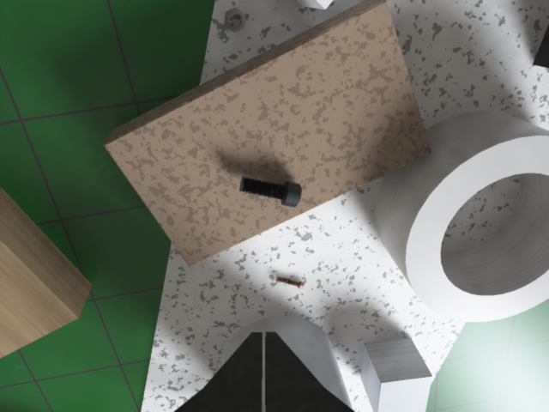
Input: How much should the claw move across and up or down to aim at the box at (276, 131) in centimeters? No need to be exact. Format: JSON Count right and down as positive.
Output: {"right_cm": 1, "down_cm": -8}
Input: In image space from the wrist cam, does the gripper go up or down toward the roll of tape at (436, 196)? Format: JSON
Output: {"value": "up"}
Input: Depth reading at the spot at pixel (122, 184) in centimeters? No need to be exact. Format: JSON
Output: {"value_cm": 24}
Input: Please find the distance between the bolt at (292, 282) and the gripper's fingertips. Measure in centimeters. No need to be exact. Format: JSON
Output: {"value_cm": 14}
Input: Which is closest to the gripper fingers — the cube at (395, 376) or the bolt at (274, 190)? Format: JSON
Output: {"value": "bolt"}
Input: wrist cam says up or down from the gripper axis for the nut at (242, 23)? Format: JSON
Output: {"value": "up"}
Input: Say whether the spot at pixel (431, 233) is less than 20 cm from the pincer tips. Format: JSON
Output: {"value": true}
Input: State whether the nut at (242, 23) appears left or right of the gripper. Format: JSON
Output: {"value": "left"}
